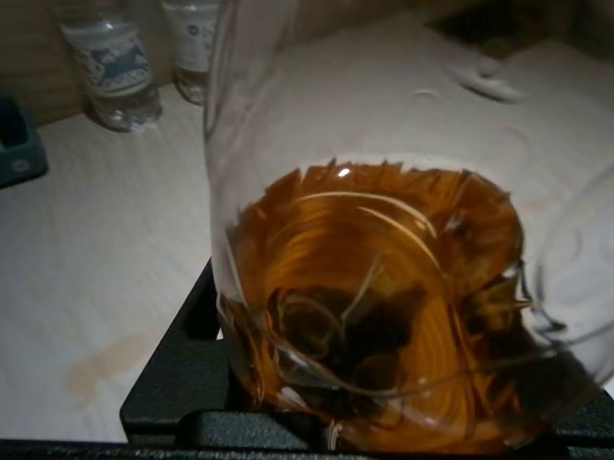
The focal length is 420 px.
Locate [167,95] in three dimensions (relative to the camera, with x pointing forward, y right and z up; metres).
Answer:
(0.472, -0.157, 0.152)

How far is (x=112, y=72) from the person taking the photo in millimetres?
384

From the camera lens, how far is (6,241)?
0.337 m

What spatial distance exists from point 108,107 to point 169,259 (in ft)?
0.609

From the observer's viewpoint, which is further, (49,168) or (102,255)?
(49,168)

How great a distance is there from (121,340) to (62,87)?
28.4 cm

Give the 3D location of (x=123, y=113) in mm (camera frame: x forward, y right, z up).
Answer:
(417, -183, 116)

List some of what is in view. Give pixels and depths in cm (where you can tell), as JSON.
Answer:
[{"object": "bottle", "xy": [375, 255]}, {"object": "faint brown stain", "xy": [107, 367], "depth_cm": 27.2}]

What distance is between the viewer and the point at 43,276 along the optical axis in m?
0.316

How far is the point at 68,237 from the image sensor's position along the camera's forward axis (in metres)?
0.341

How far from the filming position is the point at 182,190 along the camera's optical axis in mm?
377

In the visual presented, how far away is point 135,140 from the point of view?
422mm

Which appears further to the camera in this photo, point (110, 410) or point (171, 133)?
point (171, 133)

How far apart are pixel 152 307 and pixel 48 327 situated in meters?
0.070

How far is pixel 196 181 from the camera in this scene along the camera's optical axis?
0.384m

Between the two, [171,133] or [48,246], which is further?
[171,133]

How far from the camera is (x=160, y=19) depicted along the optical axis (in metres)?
0.415

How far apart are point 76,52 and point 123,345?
265 millimetres
